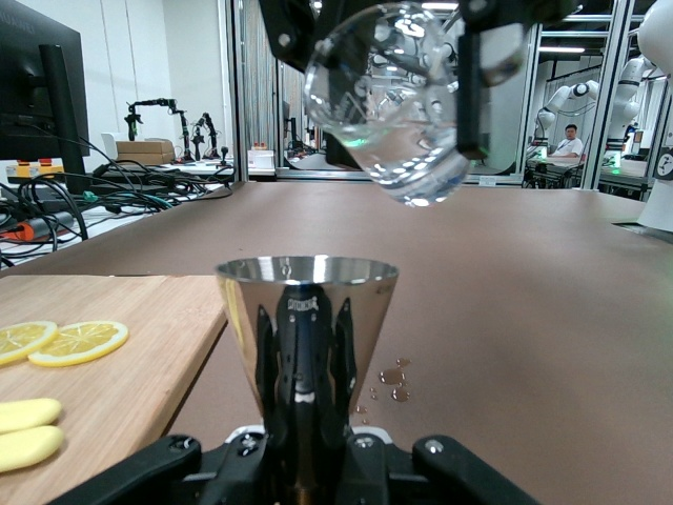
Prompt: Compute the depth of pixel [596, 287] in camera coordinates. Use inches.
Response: 17.8 in

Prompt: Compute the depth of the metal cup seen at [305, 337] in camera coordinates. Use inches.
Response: 3.9 in

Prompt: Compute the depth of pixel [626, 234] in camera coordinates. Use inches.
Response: 28.6 in

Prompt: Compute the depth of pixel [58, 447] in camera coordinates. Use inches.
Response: 7.2 in

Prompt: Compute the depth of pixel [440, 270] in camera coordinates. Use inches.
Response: 19.7 in

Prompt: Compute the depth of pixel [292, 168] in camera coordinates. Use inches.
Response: 77.8 in

